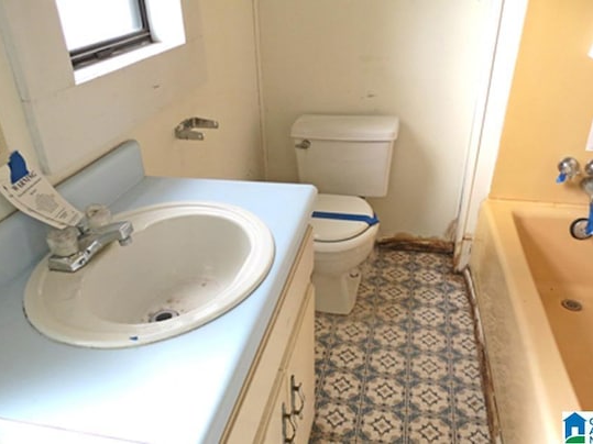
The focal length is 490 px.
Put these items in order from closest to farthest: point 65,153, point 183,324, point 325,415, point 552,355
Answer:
point 183,324 → point 65,153 → point 552,355 → point 325,415

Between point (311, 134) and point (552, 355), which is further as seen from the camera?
point (311, 134)

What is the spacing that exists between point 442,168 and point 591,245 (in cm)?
68

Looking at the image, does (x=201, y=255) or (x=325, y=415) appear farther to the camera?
(x=325, y=415)

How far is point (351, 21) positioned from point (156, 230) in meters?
1.43

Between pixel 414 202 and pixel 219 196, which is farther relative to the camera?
pixel 414 202

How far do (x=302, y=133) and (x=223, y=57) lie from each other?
477 millimetres

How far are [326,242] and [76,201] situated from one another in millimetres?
1009

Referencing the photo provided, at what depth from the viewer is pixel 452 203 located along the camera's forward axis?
2333 millimetres

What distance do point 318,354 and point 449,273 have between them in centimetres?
82

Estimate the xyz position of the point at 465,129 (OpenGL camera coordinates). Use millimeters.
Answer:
(744, 408, -2153)

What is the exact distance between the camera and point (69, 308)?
80 cm

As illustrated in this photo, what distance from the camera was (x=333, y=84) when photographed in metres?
2.20

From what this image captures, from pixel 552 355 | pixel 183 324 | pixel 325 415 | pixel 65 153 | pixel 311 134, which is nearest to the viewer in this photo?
pixel 183 324

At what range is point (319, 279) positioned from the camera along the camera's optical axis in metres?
2.02

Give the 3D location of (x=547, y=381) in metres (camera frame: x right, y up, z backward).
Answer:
(0.59, -0.38, -1.16)

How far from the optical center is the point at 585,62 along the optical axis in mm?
1715

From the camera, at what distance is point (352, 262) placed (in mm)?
1904

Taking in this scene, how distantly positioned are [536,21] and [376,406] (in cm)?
142

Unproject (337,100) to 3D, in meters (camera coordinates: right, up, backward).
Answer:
(0.19, 0.55, -2.23)

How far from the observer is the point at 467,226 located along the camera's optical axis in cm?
219

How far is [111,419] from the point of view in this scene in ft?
1.97

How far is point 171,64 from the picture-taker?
1.31 m
